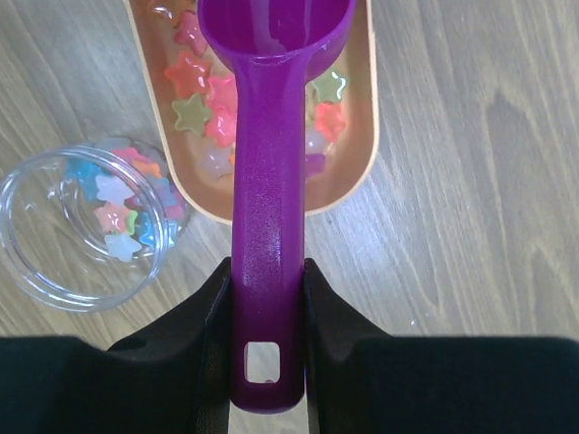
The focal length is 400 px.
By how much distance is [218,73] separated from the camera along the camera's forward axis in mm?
198

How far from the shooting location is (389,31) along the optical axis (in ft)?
0.716

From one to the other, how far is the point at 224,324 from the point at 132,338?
0.031m

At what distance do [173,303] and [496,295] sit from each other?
22.1 centimetres

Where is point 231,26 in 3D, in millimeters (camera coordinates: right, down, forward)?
(-22, -73, 151)

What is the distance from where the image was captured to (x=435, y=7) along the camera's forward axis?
0.215m

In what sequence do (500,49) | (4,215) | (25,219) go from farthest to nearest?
(25,219), (500,49), (4,215)

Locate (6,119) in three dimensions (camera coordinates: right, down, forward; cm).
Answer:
(-16.7, -5.8, 23.0)

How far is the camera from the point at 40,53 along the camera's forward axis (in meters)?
0.219

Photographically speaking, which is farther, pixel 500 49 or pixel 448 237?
pixel 448 237

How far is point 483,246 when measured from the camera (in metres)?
0.262

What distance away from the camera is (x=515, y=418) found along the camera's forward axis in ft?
0.099

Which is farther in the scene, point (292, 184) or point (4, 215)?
point (4, 215)

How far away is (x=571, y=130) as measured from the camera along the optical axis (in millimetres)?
238

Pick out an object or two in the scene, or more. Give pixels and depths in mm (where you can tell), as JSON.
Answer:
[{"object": "clear jar", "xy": [71, 230]}, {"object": "tray", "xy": [364, 156], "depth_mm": 195}, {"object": "candies", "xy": [189, 77], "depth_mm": 199}, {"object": "magenta scoop", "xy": [273, 120], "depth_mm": 124}]

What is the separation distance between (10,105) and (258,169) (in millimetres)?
193

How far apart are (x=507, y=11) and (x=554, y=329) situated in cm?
21.6

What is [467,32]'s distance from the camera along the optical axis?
0.720 feet
